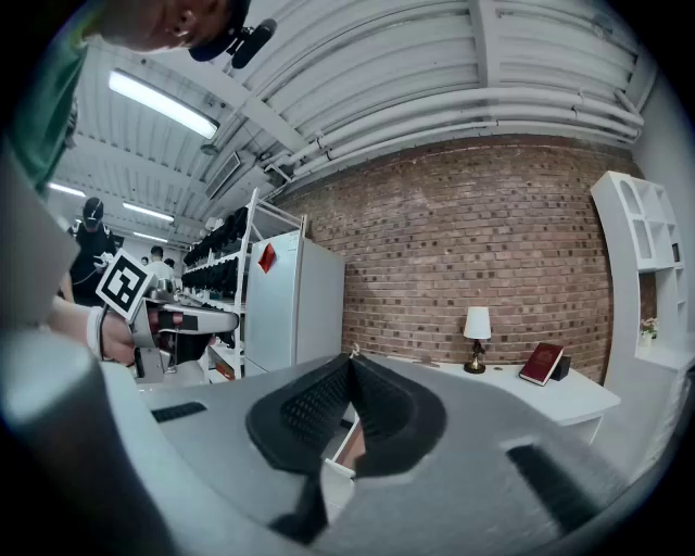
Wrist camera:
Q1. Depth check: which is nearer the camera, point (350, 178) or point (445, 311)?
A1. Point (445, 311) is closer.

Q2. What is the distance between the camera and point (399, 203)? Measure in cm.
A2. 126.0 cm from the camera.

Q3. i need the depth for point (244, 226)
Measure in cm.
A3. 111.1 cm, roughly.

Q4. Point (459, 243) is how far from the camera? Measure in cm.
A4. The camera is 99.1 cm from point (459, 243).

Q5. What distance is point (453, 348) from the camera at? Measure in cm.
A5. Around 91.1 cm.

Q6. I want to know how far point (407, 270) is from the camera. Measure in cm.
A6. The camera is 115.0 cm from point (407, 270).

